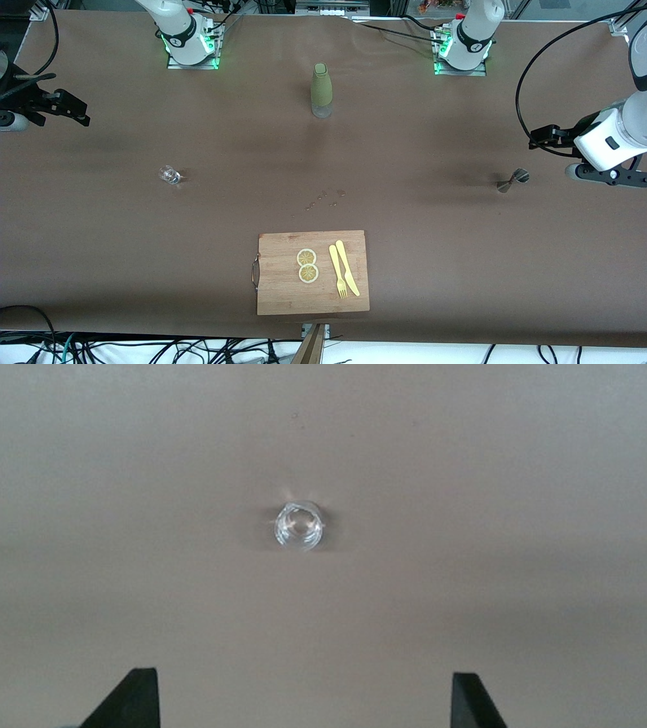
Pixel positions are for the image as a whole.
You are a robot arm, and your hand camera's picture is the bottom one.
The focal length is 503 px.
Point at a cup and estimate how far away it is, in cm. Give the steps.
Location: (297, 525)
Opposite edges: (274, 526), (325, 526)
Size in pixels = 325 - 274 = 51 px
Actual size ≈ 5.7 cm
Distance = focal length · actual size / size in pixels = 503 · 5.7 / 51 = 56.2 cm
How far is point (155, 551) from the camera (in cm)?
57.5
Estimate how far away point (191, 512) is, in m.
0.568
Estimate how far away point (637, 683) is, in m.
0.598
